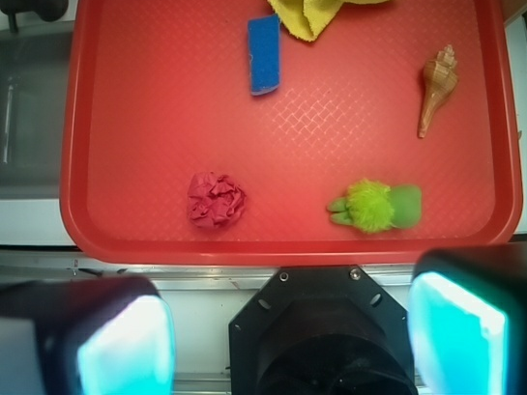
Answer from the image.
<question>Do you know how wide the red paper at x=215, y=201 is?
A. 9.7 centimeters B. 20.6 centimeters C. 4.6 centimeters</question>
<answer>C</answer>
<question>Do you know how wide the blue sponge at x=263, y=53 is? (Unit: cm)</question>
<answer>2.6 centimeters</answer>
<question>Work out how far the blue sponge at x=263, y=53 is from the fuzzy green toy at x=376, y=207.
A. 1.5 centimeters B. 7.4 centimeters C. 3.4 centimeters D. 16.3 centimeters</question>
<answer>D</answer>
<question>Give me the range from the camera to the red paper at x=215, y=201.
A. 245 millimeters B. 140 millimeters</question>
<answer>A</answer>
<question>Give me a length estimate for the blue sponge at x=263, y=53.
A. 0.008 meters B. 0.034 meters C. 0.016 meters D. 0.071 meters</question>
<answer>D</answer>
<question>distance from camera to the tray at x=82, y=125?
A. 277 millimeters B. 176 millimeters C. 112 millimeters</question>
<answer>A</answer>
